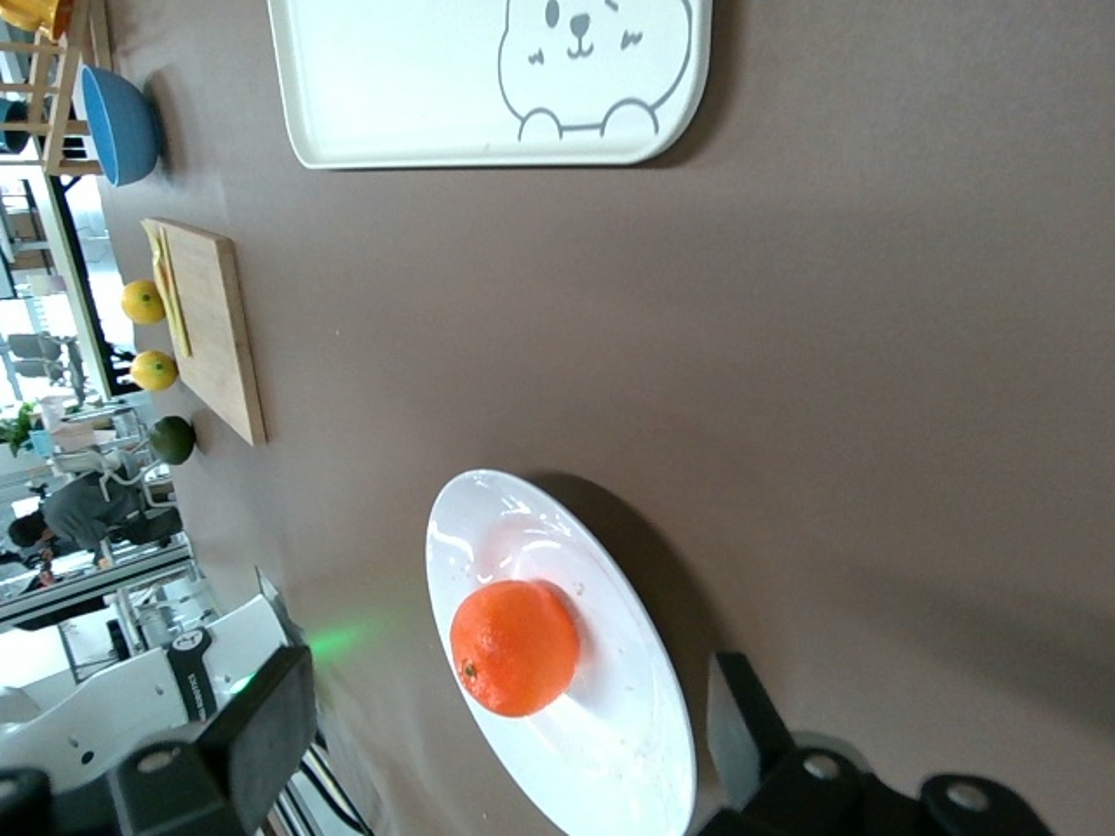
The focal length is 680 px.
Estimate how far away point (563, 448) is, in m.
0.358
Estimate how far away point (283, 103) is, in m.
0.478
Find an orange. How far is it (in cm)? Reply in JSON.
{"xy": [513, 634], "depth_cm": 35.7}
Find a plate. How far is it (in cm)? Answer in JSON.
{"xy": [605, 761], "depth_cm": 38.5}
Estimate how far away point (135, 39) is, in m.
0.782
